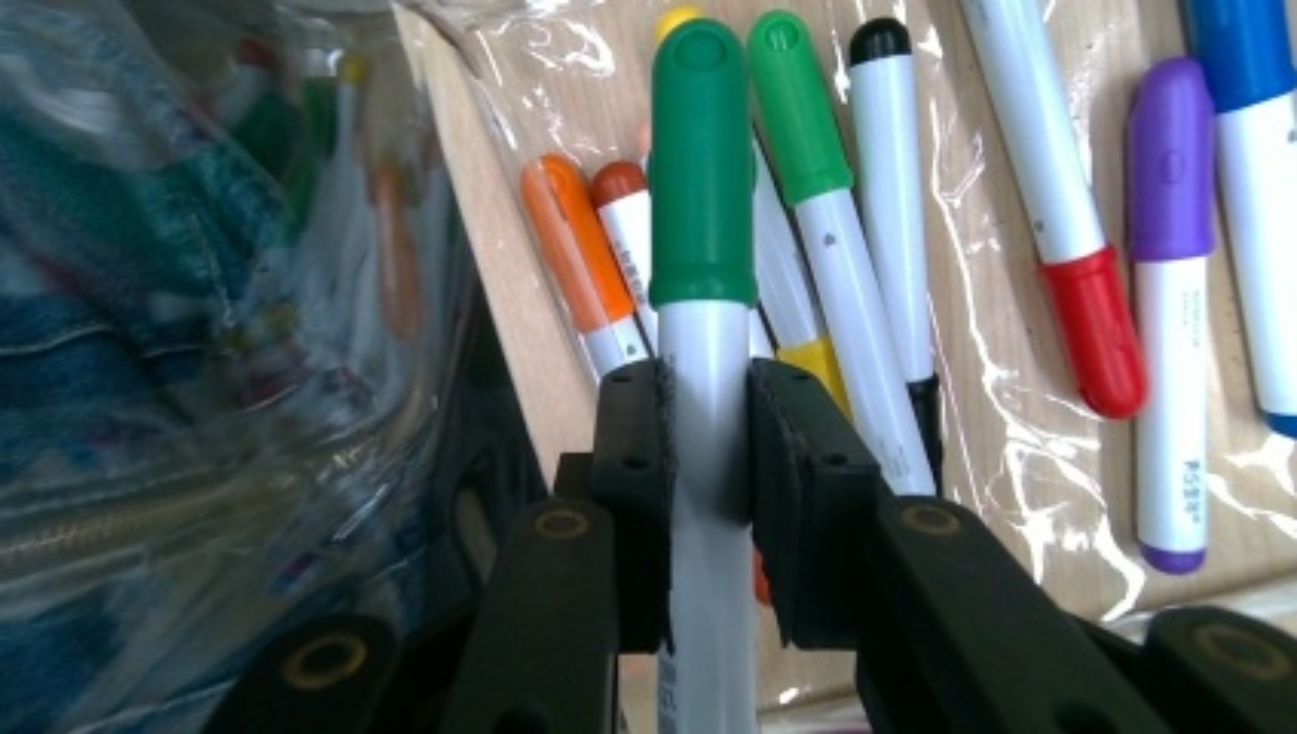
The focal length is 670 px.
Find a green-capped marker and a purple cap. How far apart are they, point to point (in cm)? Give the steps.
Green-capped marker: pixel (698, 160), depth ≈ 10.9 cm
Purple cap: pixel (1170, 154), depth ≈ 15.8 cm
Gap in the image plane ≈ 11.8 cm
Depth gap = 15.8 - 10.9 = 4.9 cm
Distance = √(gap in the image plane² + depth gap²) = √(11.8² + 4.9²) = 12.8 cm
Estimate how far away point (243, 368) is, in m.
0.220
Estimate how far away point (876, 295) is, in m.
0.168
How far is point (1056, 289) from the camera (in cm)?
17.0
